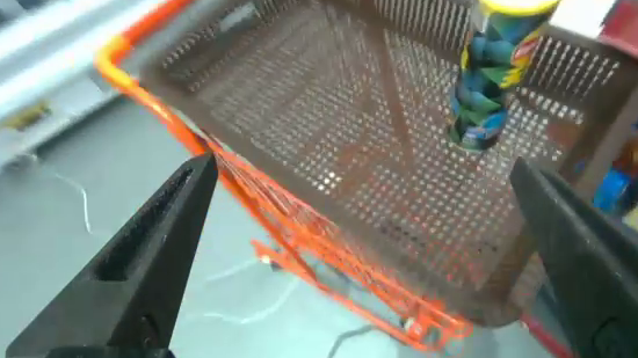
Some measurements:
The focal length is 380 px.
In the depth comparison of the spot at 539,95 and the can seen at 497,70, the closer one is the can seen at 497,70.
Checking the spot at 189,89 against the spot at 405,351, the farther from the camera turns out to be the spot at 405,351.
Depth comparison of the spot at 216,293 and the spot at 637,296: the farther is the spot at 216,293.
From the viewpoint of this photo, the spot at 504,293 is 0.337 m away.
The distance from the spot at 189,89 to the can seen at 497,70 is 0.438 m.
